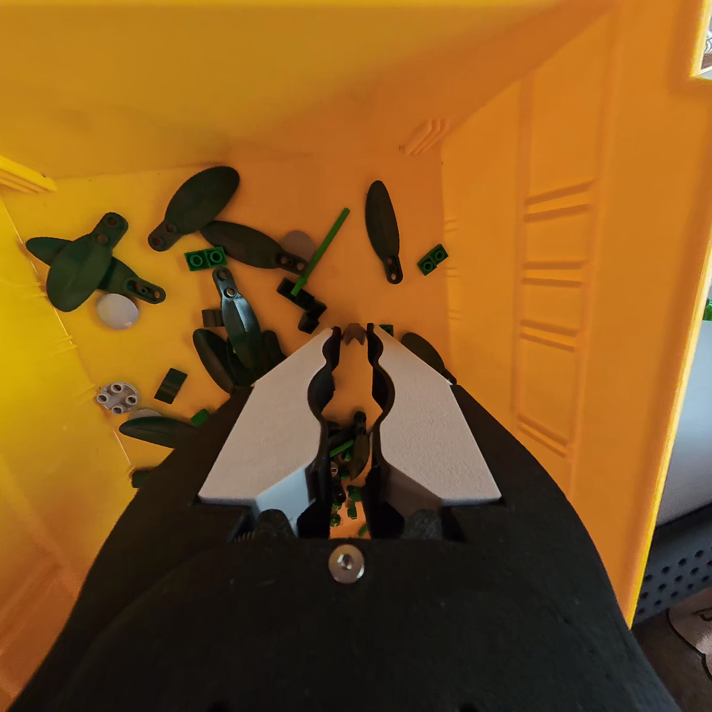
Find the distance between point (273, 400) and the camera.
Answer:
90 millimeters
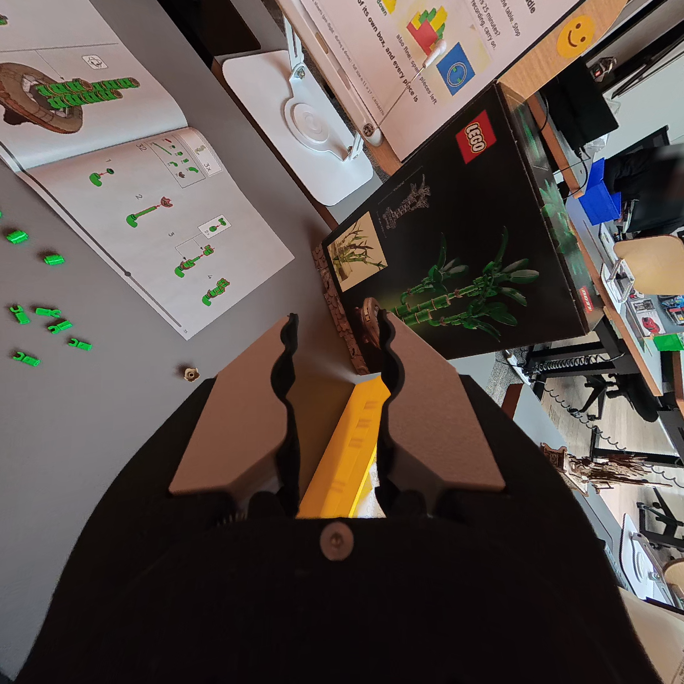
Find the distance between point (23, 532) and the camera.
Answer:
210 millimeters
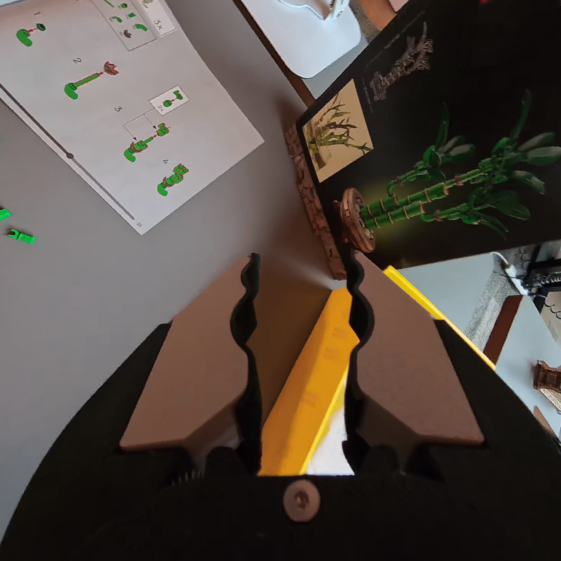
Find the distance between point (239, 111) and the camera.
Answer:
355 millimeters
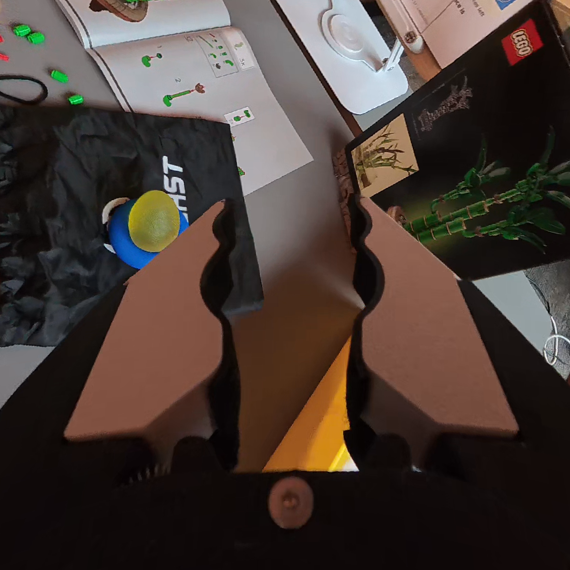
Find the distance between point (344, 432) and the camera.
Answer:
301 millimeters
